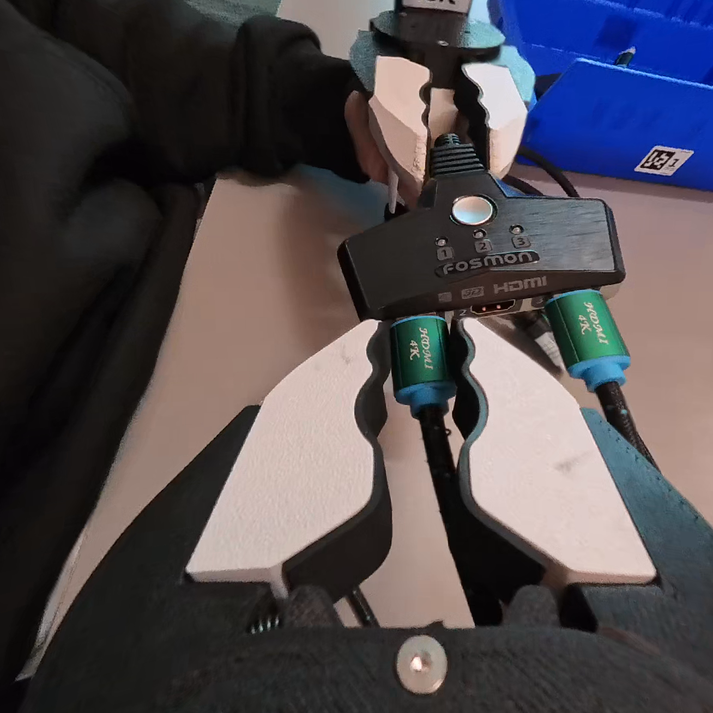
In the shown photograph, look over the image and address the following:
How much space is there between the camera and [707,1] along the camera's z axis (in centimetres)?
40.1

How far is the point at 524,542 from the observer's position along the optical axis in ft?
0.209

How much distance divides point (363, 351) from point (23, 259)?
18.9 centimetres

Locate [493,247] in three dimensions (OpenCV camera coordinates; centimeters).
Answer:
(4.8, -3.7, 14.3)

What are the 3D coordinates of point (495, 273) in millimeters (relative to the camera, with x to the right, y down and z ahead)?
(47, -27, 137)

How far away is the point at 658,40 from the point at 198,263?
0.534 meters

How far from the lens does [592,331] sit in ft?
0.416

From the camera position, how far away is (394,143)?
18.6 centimetres

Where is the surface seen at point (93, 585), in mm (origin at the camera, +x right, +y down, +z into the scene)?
(-35, 32, 68)

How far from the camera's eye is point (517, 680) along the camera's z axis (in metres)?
0.046

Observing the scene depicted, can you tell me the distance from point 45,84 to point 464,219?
9.36 inches

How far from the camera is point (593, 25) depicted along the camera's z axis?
1.413 ft

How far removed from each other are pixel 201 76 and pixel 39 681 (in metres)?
0.344

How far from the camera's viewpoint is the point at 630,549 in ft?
0.199

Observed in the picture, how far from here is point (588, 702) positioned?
4.3 centimetres

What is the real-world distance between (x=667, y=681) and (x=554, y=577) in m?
0.017

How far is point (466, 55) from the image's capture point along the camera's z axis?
0.225 meters
